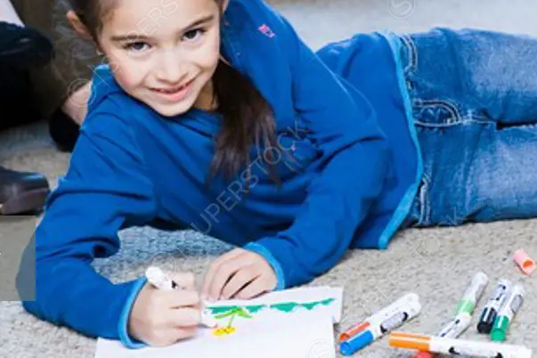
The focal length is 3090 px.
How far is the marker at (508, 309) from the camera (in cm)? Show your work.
Opposite edges: (520, 285), (494, 341)
Real span parallel to the image plane ~ 6.2 cm
Span in the image = sqrt((520 - 494)**2 + (341 - 285)**2) = 62 px
Distance = focal length * real span / span in the image = 3090 * 6.2 / 62 = 309.0 cm
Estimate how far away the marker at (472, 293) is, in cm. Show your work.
Opposite edges: (482, 271), (458, 315)
Real span parallel to the image plane ~ 5.1 cm
Span in the image = sqrt((482 - 458)**2 + (315 - 271)**2) = 50 px
Distance = focal length * real span / span in the image = 3090 * 5.1 / 50 = 315.2 cm
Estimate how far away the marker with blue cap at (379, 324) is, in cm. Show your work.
Opposite edges: (338, 349), (419, 299)
Real span parallel to the image plane ~ 9.6 cm
Span in the image = sqrt((419 - 338)**2 + (349 - 299)**2) = 95 px
Distance = focal length * real span / span in the image = 3090 * 9.6 / 95 = 312.3 cm
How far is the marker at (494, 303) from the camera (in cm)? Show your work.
Opposite edges: (506, 279), (480, 333)
Real span parallel to the image plane ~ 6.0 cm
Span in the image = sqrt((506 - 480)**2 + (333 - 279)**2) = 60 px
Distance = focal length * real span / span in the image = 3090 * 6.0 / 60 = 309.0 cm
